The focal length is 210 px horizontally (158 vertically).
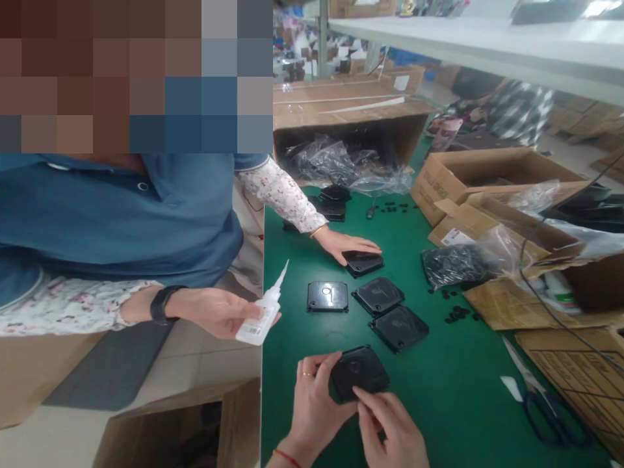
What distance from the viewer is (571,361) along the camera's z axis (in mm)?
310

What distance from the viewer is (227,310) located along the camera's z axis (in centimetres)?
25.2

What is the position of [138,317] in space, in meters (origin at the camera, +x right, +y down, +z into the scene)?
(-0.233, 0.149, 0.279)

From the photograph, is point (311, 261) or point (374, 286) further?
point (311, 261)

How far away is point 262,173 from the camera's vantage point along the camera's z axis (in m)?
0.410

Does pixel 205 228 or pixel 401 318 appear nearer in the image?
pixel 205 228

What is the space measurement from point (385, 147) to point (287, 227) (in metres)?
0.661

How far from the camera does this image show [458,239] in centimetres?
51.0

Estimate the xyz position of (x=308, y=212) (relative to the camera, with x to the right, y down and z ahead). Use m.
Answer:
(-0.006, -0.063, 0.463)

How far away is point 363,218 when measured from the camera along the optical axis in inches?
26.85

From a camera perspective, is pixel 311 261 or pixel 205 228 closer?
pixel 205 228

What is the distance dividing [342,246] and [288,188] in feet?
0.699

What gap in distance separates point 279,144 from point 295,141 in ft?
0.216

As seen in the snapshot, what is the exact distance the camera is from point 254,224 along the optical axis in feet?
4.369

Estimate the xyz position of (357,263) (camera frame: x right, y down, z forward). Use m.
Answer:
(0.114, 0.099, 0.509)

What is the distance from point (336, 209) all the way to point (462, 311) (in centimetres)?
46.7

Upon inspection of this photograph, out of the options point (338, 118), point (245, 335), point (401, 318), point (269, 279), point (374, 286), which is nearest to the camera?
point (245, 335)

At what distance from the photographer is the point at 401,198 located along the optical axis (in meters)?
0.747

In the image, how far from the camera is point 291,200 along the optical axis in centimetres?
44.9

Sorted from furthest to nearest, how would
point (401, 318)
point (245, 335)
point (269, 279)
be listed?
point (269, 279), point (401, 318), point (245, 335)

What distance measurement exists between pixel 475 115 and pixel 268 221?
54.34 inches

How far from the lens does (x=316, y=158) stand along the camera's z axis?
2.451ft

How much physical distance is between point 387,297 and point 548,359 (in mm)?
287
